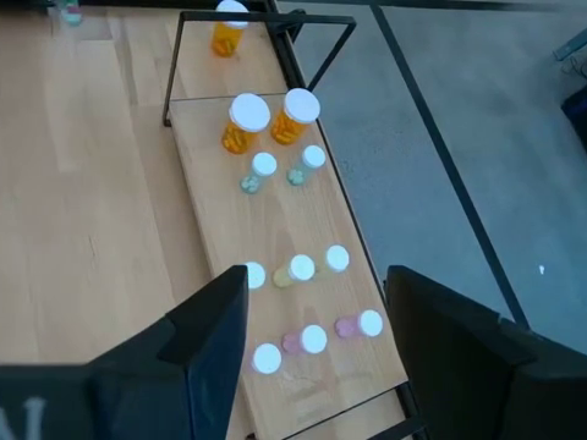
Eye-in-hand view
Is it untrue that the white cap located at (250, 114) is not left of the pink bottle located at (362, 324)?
yes
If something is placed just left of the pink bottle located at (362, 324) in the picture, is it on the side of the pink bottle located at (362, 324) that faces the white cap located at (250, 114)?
yes
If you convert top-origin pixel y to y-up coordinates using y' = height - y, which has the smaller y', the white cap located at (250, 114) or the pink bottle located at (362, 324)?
the pink bottle
